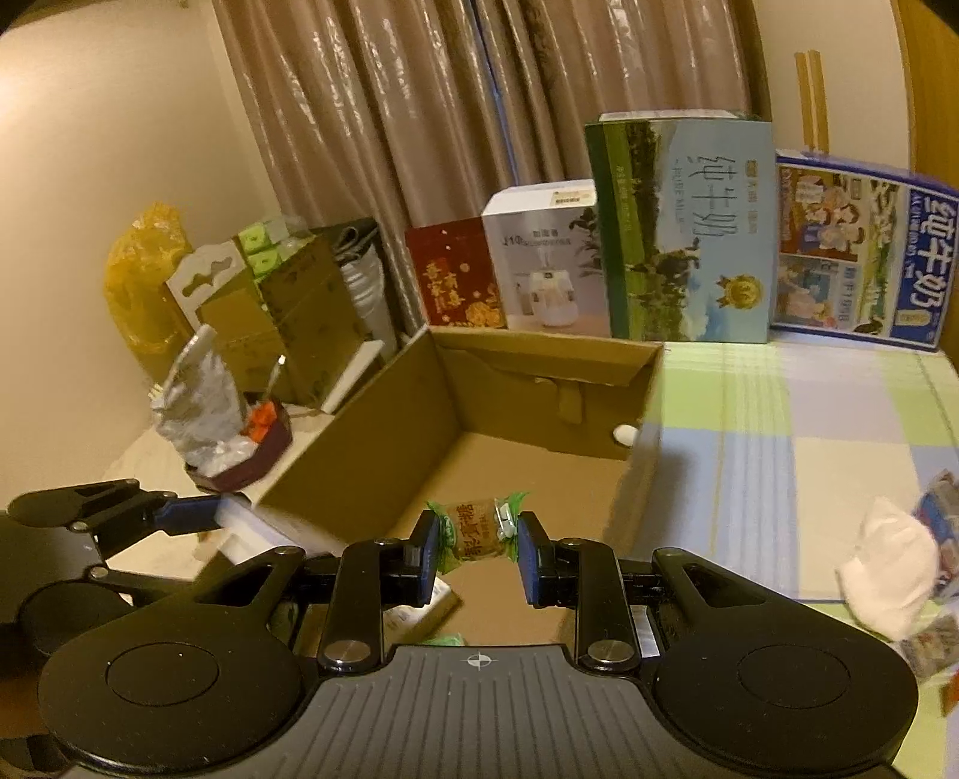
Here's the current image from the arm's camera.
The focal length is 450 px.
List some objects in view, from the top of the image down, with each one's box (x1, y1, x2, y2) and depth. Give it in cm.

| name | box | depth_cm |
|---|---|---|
| brown curtain | [214, 0, 747, 330] | 122.1 |
| green milk carton box | [586, 110, 778, 343] | 39.0 |
| white small box | [482, 180, 610, 337] | 47.7 |
| yellow plastic bag | [104, 203, 192, 382] | 103.1 |
| red gift box | [406, 217, 506, 328] | 54.4 |
| open cardboard box | [261, 328, 662, 645] | 38.8 |

